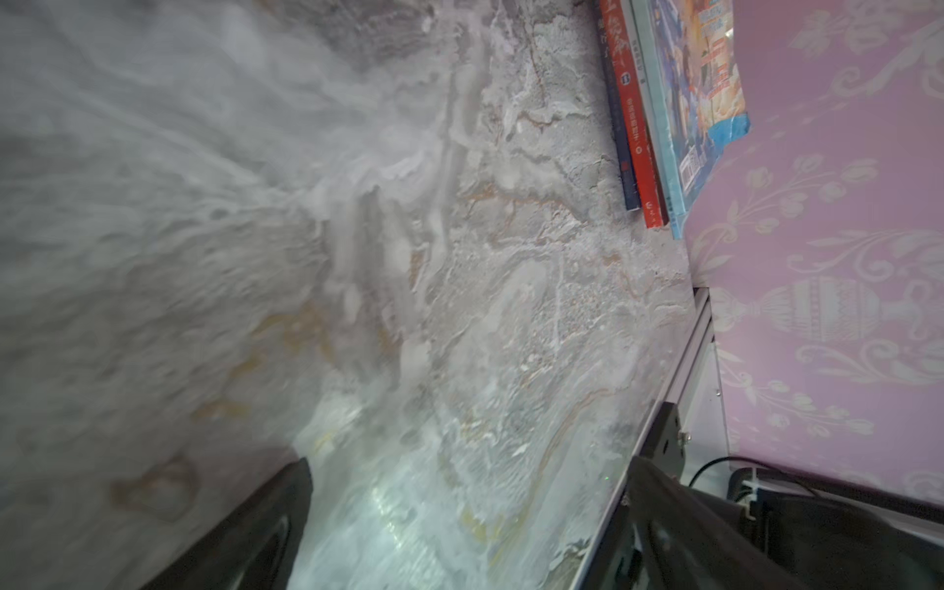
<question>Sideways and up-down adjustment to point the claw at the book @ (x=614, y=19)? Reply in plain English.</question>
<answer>I'd say 0.096 m to the right and 0.138 m up.</answer>
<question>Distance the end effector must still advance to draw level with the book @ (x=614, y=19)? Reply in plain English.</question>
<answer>It's 0.205 m.</answer>
